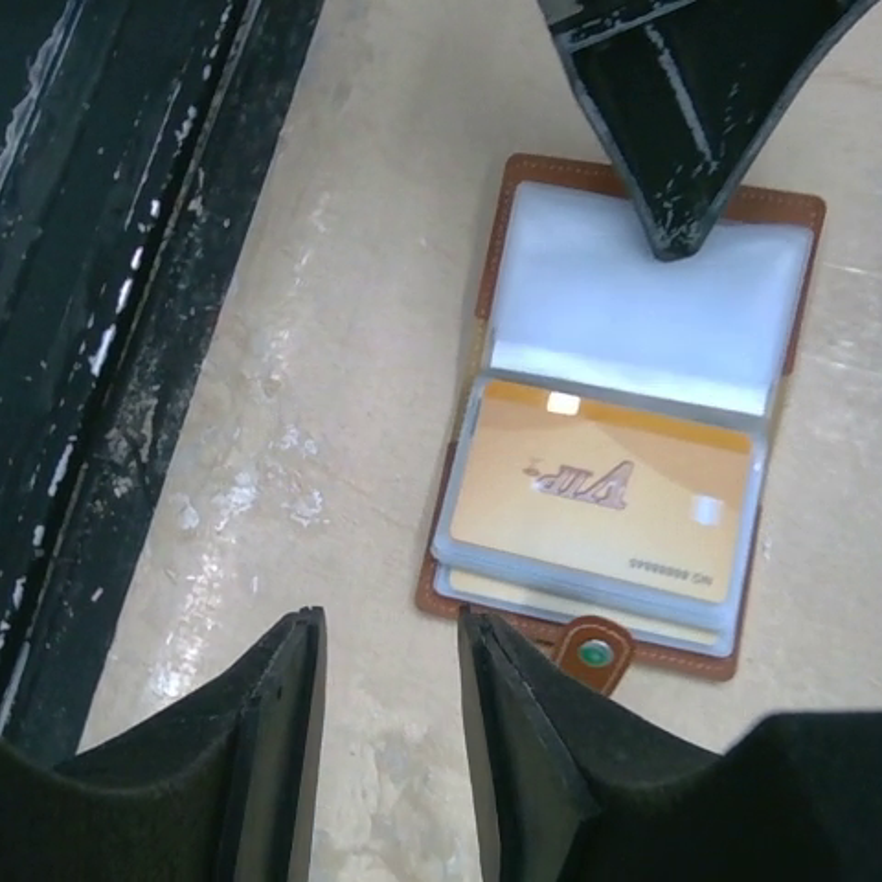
Question: whats the distance gripper tips -> the leather cover @ (759, 206)
(A) 19.5 centimetres (B) 9.9 centimetres
Answer: (A) 19.5 centimetres

Question: Is the gold card @ (603, 486) at a distance of less than 6 centimetres from the tips of the gripper fingers?
(A) No (B) Yes
Answer: (A) No

